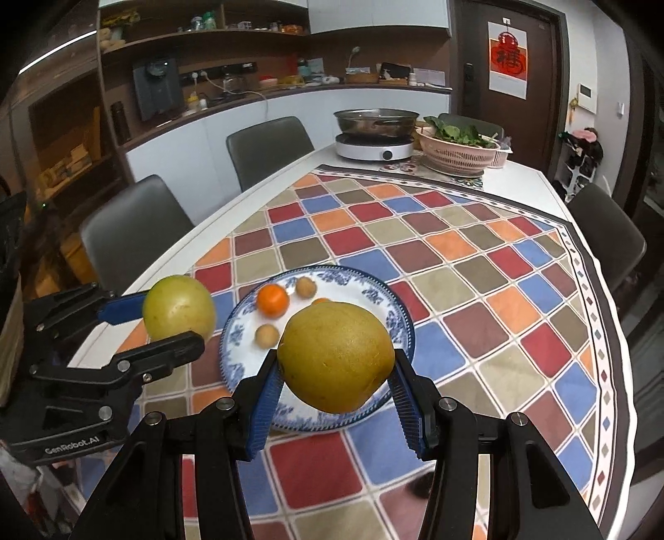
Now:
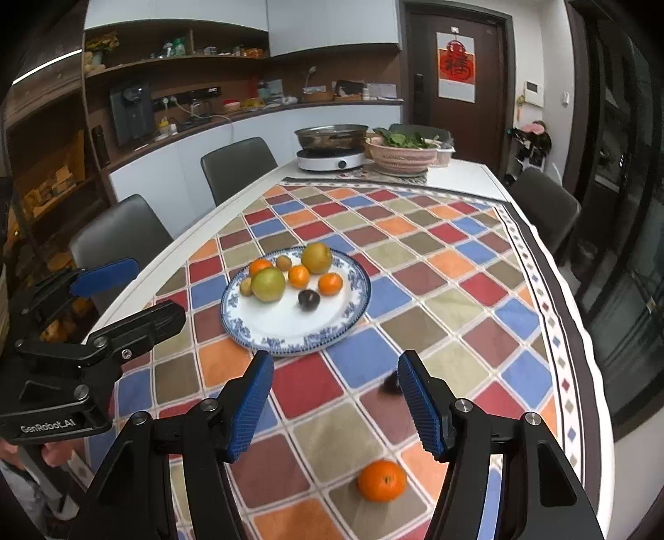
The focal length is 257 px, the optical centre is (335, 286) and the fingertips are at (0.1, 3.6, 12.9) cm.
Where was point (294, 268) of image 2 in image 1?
[316, 300]
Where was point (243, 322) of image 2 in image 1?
[245, 370]
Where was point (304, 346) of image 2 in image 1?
[318, 424]
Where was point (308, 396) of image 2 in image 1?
[317, 486]
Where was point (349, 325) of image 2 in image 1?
[381, 400]
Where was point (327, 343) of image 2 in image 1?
[349, 424]
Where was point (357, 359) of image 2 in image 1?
[387, 447]
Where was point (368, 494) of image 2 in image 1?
out of view
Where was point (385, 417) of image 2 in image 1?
[405, 520]
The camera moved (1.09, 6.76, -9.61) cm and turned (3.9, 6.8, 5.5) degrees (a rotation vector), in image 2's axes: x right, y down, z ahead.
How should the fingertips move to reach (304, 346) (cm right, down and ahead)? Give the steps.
In image 1: (318, 424)
Lens distortion: too large to triangulate
Depth by eye ≈ 28.6 cm
Right of the camera ≈ -3.5 cm
Down from the camera ≈ 6.9 cm
From the fingertips = (right, down, depth) - fingertips = (-3.5, 6.9, 28.6) - (0.1, 3.6, 12.9) = (-3.6, 3.3, 15.7) cm
Between the fingers? no
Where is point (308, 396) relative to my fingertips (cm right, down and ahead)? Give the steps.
In image 1: (317, 486)
Lens distortion: too large to triangulate
Depth by eye ≈ 25.2 cm
Right of the camera ≈ -2.9 cm
Down from the camera ≈ 11.6 cm
From the fingertips = (right, down, depth) - fingertips = (-2.9, 11.6, 25.2) - (0.1, 3.6, 12.9) = (-3.0, 8.0, 12.3) cm
Between the fingers? no
